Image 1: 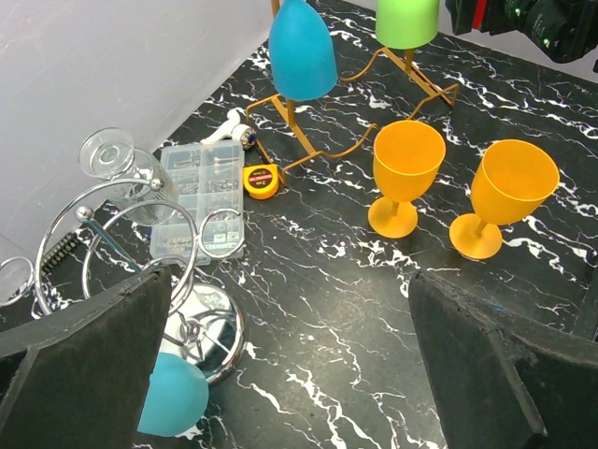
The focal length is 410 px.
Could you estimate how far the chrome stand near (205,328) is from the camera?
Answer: about 54.8 cm
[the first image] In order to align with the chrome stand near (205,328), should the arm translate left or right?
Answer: left
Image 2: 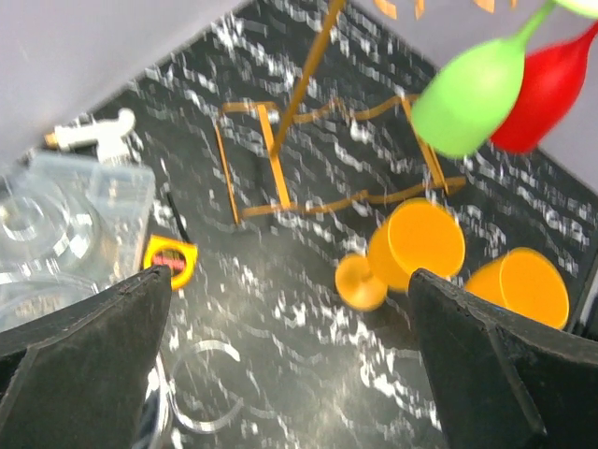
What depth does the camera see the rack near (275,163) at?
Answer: about 56.7 cm
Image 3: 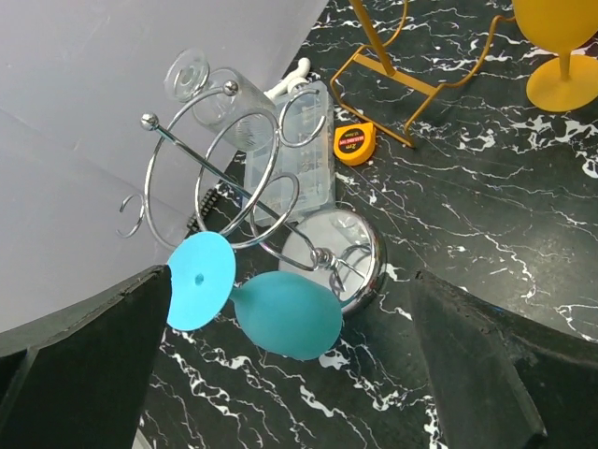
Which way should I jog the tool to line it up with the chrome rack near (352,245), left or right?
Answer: right
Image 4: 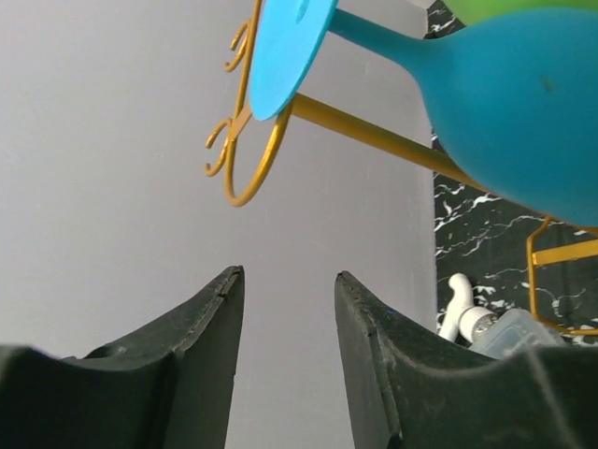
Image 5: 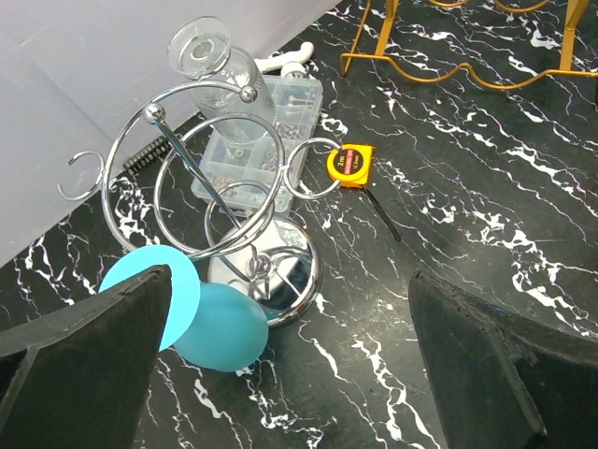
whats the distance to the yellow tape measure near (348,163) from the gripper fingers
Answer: about 40.2 cm
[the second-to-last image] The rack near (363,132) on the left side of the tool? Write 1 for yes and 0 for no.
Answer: 0
